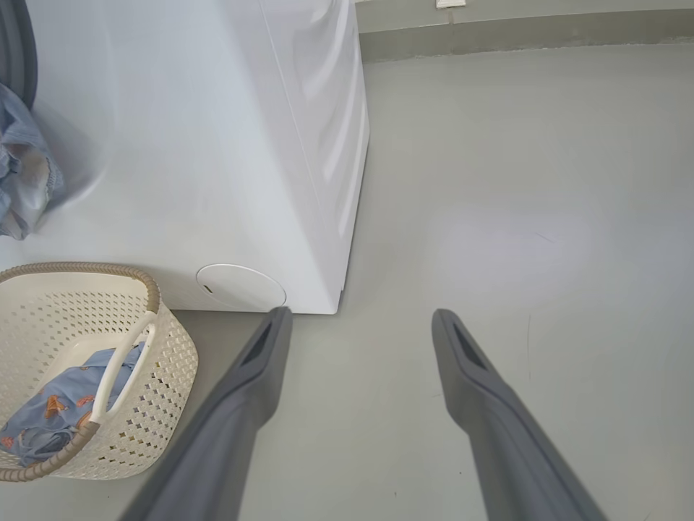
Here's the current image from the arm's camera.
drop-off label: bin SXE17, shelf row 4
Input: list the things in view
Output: A white front-load washing machine, a cream laundry basket, some blue clothes, a grey floor, a strip of wall base and two gripper fingers.
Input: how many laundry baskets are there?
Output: just one
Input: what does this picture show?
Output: A gripper's view down at a grey floor beside a white washing machine, with blue fabric hanging at its opening and a cream basket holding more blue fabric in front.
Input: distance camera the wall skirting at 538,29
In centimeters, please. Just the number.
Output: 74.2
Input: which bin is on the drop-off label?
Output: The bin is SXE17.
